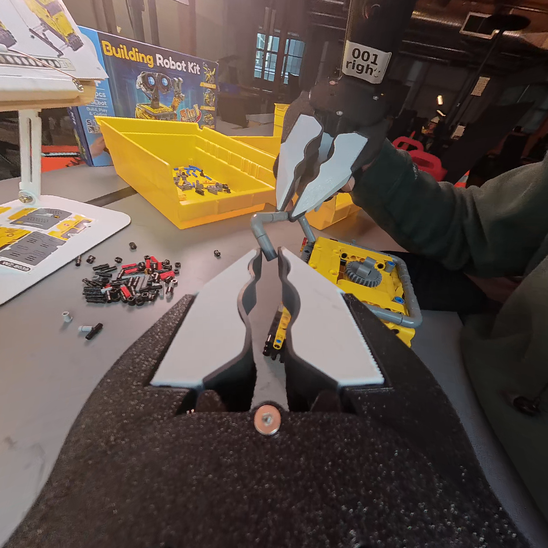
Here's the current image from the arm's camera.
1. Which one is more distant from the lens: the surface at (158, 75) or the surface at (197, 421)?
The surface at (158, 75).
2. How far away from the viewer does the surface at (83, 137) sit? [meters]
0.462 m.
3. Find the depth of the surface at (473, 330). [meters]
0.289 m.
4. Along the viewing direction, how far away is the surface at (328, 6)? [meters]
3.752 m.
5. The surface at (506, 378) is it farther from camera than the surface at (280, 443)? Write 1 for yes and 0 for no.
1
